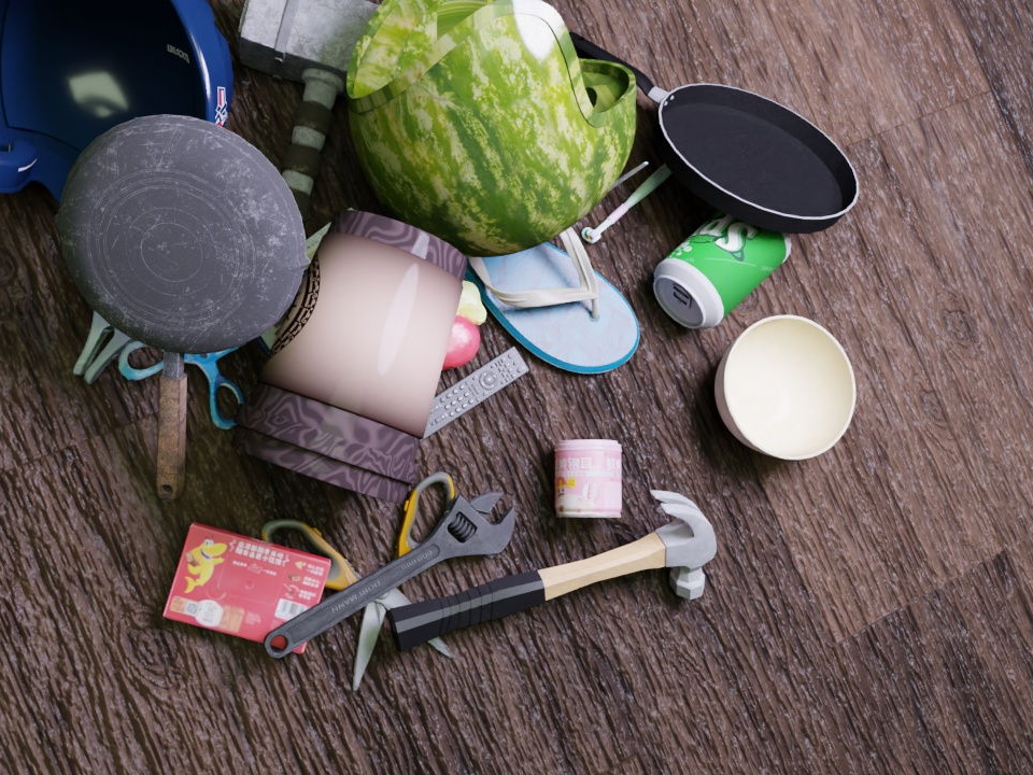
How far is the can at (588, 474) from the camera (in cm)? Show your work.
Edges: (588, 439), (588, 518)
Physical size parallel to the image plane ≈ 7.9 cm
Size in the image = 518 - 439 = 79 px
Focal length ≈ 990 px
Distance from the camera = focal length × physical size / size in the image = 990 × 7.9 / 79 = 99.0 cm
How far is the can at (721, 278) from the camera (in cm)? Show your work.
Edges: (679, 324), (779, 233)
Physical size parallel to the image plane ≈ 14.3 cm
Size in the image = √((779 - 679)² + (324 - 233)²) = 135 px
Distance from the camera = focal length × physical size / size in the image = 990 × 14.3 / 135 = 104.9 cm
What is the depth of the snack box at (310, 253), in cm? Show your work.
Edges: (325, 224), (263, 349)
Physical size parallel to the image plane ≈ 13.4 cm
Size in the image = √((325 - 263)² + (349 - 224)²) = 140 px
Distance from the camera = focal length × physical size / size in the image = 990 × 13.4 / 140 = 94.8 cm
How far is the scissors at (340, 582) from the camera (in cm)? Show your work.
Edges: (260, 537), (453, 481)
Physical size parallel to the image plane ≈ 19.5 cm
Size in the image = √((453 - 260)² + (537 - 481)²) = 201 px
Distance from the camera = focal length × physical size / size in the image = 990 × 19.5 / 201 = 96.0 cm
